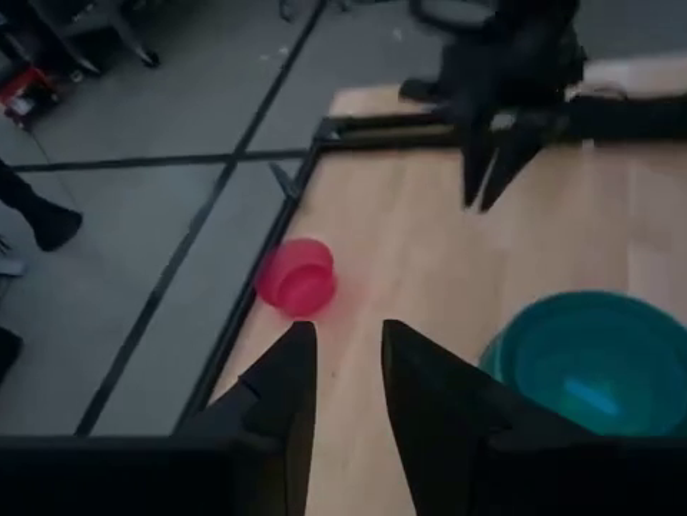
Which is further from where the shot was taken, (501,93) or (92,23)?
(92,23)

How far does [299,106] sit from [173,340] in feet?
4.406

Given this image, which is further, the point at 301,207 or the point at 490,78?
the point at 301,207

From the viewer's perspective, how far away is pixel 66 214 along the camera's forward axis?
235.0cm

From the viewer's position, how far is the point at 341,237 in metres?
0.719

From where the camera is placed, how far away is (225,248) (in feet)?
6.218

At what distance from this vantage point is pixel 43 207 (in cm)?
224.9

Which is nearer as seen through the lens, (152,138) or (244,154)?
(244,154)

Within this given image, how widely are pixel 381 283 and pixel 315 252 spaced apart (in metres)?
0.103

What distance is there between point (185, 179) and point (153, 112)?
0.867 meters

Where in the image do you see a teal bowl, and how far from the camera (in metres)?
[601,363], 0.412 metres

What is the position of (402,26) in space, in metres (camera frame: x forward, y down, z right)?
(2.533, -1.247, 0.315)

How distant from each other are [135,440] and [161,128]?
2.994m

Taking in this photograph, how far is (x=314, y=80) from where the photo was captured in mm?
2485

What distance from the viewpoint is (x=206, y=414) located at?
62 millimetres

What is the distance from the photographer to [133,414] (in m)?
1.536

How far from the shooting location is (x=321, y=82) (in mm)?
2453

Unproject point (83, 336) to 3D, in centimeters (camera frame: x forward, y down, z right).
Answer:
(184.6, 32.5, -108.5)
